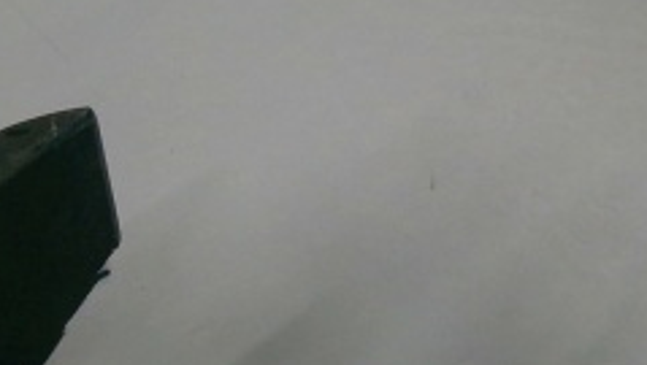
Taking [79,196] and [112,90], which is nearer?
[79,196]

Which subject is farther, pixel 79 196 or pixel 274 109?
pixel 274 109

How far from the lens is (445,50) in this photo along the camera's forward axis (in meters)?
0.163

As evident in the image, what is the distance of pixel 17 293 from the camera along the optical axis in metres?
0.066

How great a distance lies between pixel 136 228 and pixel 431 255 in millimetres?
64

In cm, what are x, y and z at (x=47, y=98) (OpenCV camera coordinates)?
(-7.0, -2.2, 15.5)

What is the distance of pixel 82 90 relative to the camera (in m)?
0.157

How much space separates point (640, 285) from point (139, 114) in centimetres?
12.3

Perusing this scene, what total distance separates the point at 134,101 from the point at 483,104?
0.090 m

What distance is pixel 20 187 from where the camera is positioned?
6.7 centimetres

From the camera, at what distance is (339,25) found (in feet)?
0.558

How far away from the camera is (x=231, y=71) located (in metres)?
0.160

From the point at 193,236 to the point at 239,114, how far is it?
3.6 cm

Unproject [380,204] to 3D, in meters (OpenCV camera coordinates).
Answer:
(0.013, 0.005, 0.132)

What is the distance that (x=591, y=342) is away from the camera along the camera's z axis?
0.111m

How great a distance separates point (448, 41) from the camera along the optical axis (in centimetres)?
16.5

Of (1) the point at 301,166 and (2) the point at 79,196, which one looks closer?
(2) the point at 79,196

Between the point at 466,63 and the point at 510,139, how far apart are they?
29 millimetres

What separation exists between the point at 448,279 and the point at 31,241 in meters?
0.079

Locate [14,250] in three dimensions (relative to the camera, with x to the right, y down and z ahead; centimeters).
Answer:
(-3.3, 0.7, 6.6)

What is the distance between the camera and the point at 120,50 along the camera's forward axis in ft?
0.545
